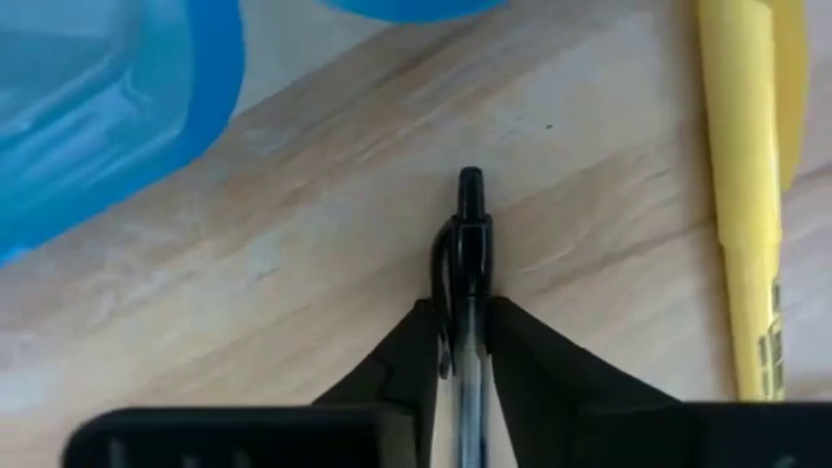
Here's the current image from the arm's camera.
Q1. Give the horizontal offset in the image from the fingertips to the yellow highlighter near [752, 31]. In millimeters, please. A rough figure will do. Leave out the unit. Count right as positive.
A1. 49

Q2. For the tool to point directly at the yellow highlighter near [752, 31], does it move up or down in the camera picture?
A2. up

